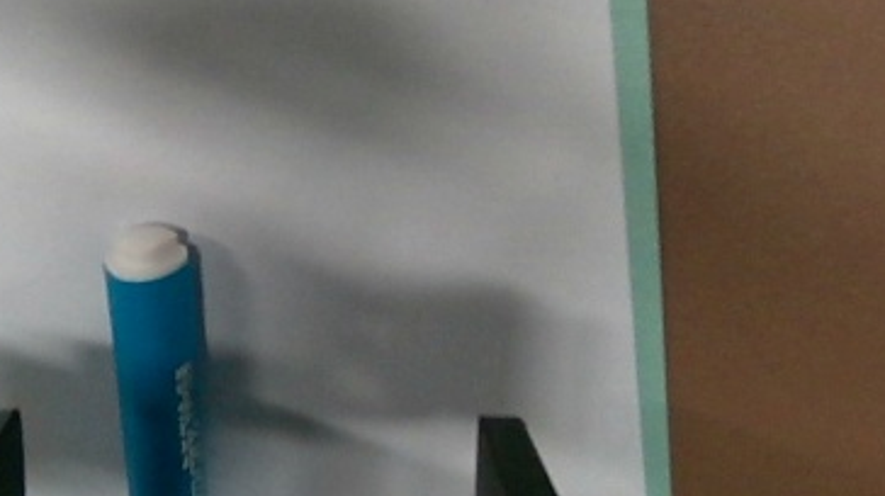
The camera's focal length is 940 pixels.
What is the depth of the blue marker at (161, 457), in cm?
17.6
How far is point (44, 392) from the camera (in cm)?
18.9
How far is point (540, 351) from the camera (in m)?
0.186
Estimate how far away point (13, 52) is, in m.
0.172
